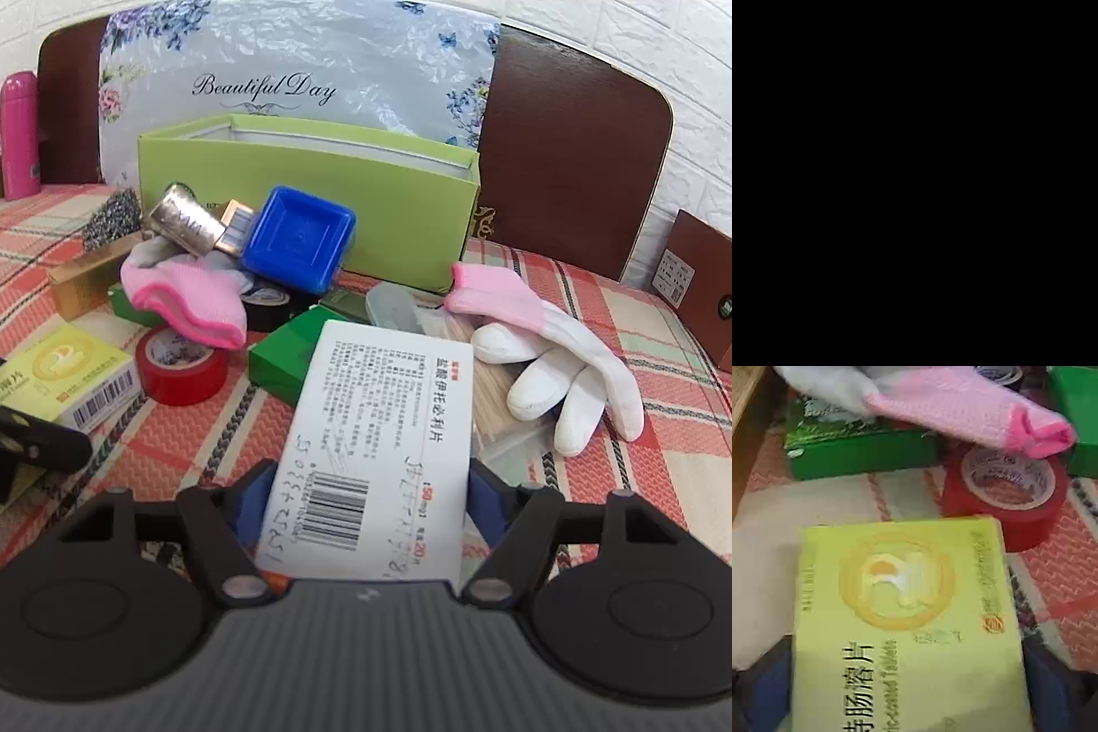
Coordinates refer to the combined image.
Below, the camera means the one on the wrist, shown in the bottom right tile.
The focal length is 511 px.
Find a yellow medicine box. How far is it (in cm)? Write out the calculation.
Pixel: (911, 635)
Endpoints: (792, 656), (1023, 659)
Size in pixels = √((1023 − 792)² + (659 − 656)²) = 231 px
Physical size ≈ 6.3 cm
Depth = focal length × physical size / size in pixels = 511 × 6.3 / 231 = 13.9 cm
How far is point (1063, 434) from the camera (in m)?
0.192
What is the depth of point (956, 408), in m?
0.187
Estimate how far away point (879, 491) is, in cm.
20.3
